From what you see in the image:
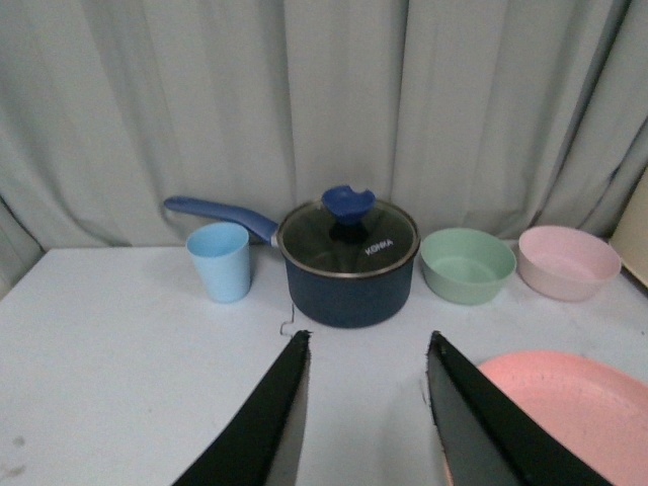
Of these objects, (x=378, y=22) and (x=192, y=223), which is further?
(x=192, y=223)

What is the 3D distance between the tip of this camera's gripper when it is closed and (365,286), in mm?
332

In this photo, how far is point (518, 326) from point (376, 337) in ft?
0.563

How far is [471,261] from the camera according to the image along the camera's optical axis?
1.850ft

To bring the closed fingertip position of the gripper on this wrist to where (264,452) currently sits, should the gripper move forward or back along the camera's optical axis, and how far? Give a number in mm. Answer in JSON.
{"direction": "back", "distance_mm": 39}

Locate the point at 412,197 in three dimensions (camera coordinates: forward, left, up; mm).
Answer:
(543, -119, 69)

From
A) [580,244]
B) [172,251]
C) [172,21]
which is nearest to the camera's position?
[172,21]

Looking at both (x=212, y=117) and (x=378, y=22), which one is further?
(x=212, y=117)

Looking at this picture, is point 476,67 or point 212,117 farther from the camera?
point 212,117

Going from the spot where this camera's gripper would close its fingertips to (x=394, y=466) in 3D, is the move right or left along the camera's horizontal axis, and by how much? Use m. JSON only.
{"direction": "right", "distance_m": 0.052}

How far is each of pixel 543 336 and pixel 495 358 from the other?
120 mm

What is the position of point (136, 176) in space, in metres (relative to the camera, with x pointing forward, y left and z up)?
(0.520, 0.242, 0.094)

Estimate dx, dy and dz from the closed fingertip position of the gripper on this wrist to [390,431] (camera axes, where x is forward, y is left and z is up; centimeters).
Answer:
(27.1, -5.3, -14.8)

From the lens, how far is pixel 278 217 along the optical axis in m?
0.570

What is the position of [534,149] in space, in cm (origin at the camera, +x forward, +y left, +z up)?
(50.2, -26.3, 12.5)

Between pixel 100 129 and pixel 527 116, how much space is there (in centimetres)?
50.7

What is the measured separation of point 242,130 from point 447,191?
274mm

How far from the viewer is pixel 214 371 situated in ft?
1.440

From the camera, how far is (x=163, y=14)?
40.1 cm

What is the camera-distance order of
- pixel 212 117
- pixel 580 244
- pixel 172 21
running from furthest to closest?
1. pixel 580 244
2. pixel 212 117
3. pixel 172 21

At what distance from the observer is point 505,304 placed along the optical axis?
51.0cm

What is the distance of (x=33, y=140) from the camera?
497 mm

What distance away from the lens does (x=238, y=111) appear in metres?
0.472

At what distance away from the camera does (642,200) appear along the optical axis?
0.507m

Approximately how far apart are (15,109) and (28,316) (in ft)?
0.837

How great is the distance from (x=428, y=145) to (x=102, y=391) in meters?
0.459

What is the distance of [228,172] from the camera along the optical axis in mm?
522
